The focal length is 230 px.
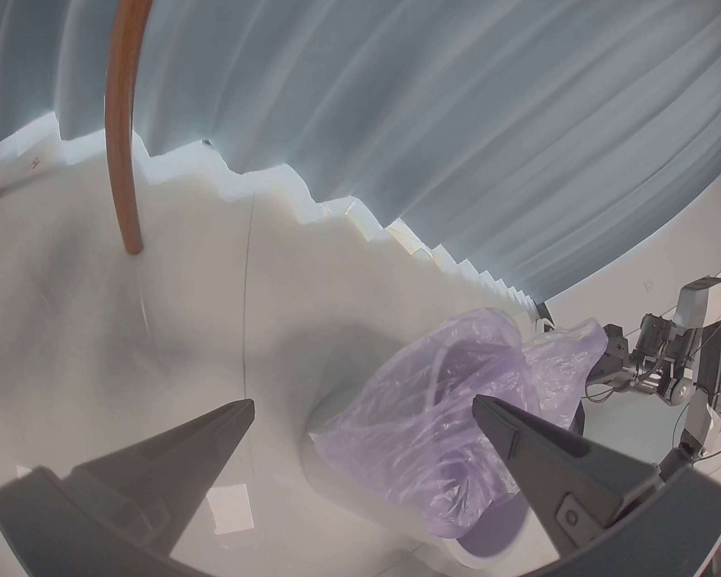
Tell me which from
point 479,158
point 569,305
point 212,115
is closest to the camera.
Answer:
point 212,115

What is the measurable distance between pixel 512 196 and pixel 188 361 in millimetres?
896

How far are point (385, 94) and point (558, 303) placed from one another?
2.029 meters

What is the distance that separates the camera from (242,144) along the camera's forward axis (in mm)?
345

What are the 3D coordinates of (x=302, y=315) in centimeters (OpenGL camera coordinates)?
(-10.2, -4.7, -40.2)

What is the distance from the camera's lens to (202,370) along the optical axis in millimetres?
262

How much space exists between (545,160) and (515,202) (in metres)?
0.179

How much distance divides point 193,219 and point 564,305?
7.422ft

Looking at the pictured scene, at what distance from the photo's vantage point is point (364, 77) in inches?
13.05

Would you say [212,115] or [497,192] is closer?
[212,115]

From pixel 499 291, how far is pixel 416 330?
825 millimetres

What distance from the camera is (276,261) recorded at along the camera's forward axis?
42.1 cm

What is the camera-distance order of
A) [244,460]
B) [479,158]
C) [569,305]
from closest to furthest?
[244,460] → [479,158] → [569,305]

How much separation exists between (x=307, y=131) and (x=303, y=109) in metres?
0.058

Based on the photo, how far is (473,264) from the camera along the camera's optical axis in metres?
0.970

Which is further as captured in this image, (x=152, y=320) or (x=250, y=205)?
(x=250, y=205)

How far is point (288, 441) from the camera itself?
0.923 ft

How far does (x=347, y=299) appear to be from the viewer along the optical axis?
487mm

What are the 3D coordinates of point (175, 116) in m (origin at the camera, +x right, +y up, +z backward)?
(-0.321, 0.298, -0.279)

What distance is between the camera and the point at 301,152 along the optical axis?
454 mm

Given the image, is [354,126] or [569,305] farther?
[569,305]

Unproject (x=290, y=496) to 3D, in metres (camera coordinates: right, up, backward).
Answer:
(-0.092, -0.276, -0.240)

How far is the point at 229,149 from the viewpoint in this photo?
34.6 cm
